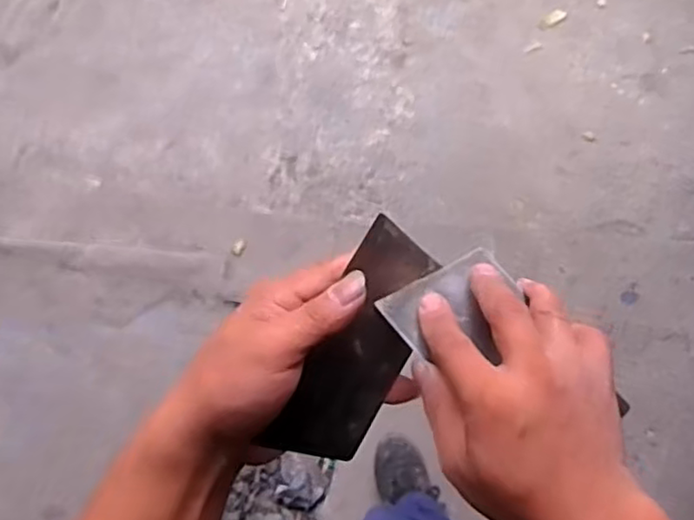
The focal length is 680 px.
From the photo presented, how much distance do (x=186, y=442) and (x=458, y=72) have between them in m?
1.363

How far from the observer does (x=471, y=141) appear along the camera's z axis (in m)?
1.490

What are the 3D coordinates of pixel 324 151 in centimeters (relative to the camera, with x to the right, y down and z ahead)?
(-4.0, -23.7, 152.4)

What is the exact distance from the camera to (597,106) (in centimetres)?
146.6

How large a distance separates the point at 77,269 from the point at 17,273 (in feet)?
0.402

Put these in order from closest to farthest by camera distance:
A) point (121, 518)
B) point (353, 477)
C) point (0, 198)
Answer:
point (121, 518) → point (353, 477) → point (0, 198)

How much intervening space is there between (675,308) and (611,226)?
0.215m

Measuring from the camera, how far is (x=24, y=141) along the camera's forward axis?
1.656 meters

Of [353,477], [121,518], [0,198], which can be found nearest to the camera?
[121,518]

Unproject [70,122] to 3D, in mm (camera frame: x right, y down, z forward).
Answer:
(-607, -309, 1666)

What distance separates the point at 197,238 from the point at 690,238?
103.6 cm

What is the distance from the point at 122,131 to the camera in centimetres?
164.1

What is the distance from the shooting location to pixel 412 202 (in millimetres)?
1489

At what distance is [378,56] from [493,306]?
54.61 inches

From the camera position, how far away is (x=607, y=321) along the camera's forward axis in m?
1.332

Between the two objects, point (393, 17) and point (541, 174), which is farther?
point (393, 17)

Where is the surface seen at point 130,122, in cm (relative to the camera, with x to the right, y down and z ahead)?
(-47.4, -30.9, 164.8)

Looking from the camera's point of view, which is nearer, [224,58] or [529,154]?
[529,154]

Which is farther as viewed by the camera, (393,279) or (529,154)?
(529,154)

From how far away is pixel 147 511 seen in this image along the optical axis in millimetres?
363

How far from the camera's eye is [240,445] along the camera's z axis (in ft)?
1.211

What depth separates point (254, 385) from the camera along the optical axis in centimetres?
34.0

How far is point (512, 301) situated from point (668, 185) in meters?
1.211
